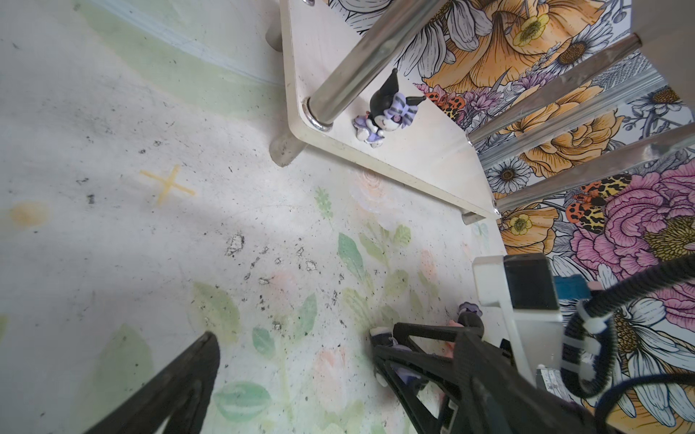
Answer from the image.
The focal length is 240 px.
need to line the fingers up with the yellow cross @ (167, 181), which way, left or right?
Left

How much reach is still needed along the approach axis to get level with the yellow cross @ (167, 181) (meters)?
~0.099 m

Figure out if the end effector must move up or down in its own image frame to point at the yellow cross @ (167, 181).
Up

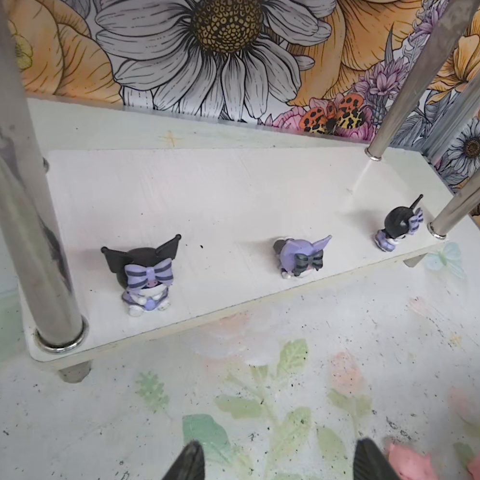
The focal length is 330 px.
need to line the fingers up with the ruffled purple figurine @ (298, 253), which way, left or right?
Right

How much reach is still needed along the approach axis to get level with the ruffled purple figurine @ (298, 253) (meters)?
~0.208 m

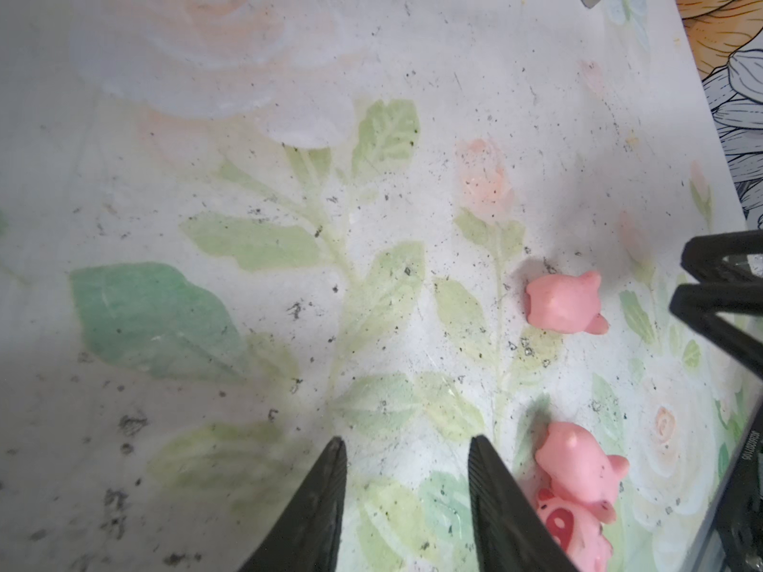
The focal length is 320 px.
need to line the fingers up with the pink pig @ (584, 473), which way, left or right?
Right

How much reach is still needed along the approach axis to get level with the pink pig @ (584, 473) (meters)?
~0.035 m

